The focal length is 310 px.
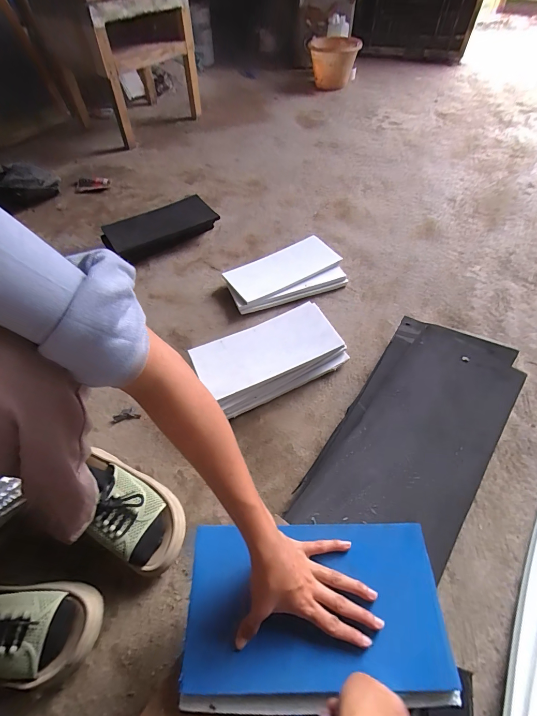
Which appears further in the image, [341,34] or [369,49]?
[369,49]

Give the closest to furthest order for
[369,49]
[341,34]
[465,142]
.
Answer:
[465,142] < [341,34] < [369,49]

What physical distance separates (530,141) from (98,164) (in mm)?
1687

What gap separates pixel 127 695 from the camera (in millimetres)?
385

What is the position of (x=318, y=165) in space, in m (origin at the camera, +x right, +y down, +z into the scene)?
(0.181, -0.693, 1.132)

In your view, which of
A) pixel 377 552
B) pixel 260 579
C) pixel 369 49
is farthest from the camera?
pixel 369 49

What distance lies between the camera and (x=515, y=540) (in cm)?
48.0

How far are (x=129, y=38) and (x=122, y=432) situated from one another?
51.00 inches

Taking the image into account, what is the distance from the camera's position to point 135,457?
554 mm

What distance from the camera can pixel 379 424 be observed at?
1.691 feet

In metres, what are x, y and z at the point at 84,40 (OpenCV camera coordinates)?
(-0.585, -1.010, 1.002)

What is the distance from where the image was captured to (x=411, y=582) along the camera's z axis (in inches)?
14.64

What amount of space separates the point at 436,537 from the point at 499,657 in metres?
0.16

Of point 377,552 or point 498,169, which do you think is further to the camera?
point 498,169

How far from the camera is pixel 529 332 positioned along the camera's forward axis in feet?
2.28

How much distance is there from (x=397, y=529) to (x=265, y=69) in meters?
2.34

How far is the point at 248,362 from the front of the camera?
59.2 cm

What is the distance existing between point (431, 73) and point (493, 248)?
5.491 feet

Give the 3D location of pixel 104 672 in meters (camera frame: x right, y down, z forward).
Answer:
(-0.208, 0.398, 0.398)

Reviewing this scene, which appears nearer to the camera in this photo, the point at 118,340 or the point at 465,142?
the point at 118,340

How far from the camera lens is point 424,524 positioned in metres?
0.43

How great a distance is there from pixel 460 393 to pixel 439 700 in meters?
0.40

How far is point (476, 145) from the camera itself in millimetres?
1276
